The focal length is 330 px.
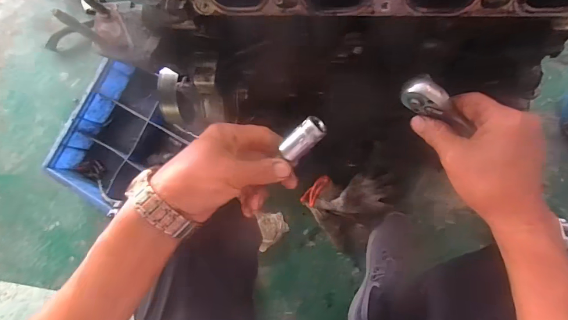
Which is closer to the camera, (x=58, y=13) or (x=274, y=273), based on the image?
(x=58, y=13)

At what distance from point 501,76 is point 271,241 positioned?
0.534m

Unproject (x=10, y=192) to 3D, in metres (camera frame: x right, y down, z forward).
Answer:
(-0.701, 0.084, 0.858)

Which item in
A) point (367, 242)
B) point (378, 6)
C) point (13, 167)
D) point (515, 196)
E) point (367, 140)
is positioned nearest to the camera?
point (515, 196)

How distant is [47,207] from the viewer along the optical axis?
904 mm

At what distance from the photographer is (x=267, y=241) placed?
745 mm

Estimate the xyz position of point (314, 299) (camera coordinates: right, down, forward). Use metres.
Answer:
(0.066, 0.305, 0.731)

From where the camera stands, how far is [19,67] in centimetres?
91.5

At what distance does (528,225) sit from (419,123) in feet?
0.394

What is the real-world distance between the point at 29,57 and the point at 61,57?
0.323ft

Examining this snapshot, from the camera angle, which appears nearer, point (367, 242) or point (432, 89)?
point (432, 89)

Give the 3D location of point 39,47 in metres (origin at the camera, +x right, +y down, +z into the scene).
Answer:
(-0.675, -0.311, 0.925)

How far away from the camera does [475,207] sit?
279mm

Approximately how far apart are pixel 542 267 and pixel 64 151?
88.6cm

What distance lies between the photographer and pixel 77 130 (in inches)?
30.84

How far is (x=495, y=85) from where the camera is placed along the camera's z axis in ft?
1.360

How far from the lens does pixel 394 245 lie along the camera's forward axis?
729 millimetres

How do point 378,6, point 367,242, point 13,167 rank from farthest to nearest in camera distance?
point 13,167 → point 367,242 → point 378,6

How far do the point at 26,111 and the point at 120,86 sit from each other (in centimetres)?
26.6

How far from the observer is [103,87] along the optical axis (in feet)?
2.602

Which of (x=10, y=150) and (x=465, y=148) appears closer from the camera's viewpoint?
(x=465, y=148)

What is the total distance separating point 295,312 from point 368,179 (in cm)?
32.8

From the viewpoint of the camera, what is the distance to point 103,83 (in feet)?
2.595
